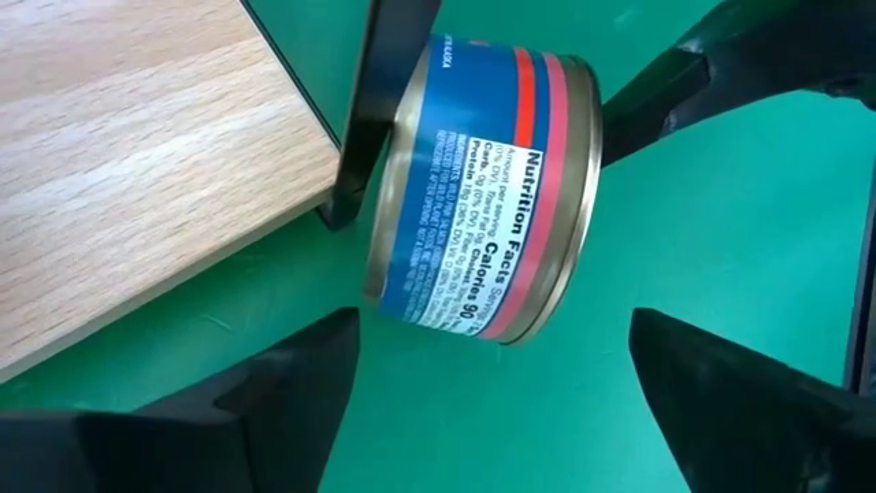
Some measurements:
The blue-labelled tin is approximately 46 mm in width.
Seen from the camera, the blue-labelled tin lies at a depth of 96 mm.
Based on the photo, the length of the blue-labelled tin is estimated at 71 mm.
